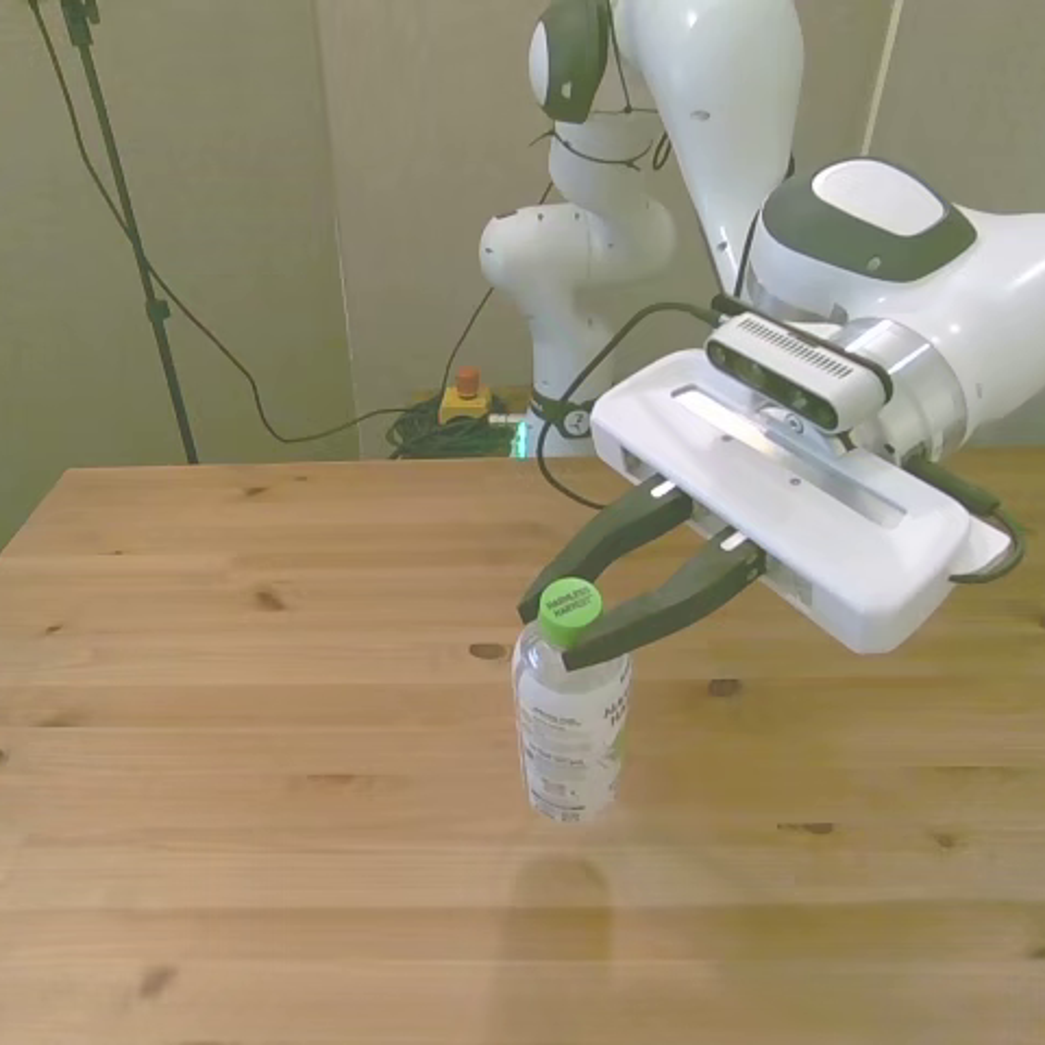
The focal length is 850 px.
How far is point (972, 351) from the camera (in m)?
0.41
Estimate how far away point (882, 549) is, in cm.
36.0
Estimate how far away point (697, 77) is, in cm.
59.4
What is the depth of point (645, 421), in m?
0.46
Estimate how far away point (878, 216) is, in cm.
43.6
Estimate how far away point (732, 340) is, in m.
0.46
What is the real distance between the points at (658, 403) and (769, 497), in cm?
9.3
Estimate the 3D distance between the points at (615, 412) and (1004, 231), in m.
0.21
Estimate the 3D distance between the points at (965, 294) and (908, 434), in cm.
8.1
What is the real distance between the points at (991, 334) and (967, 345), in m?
0.01
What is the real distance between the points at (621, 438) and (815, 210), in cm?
15.6
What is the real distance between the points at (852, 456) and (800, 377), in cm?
4.9
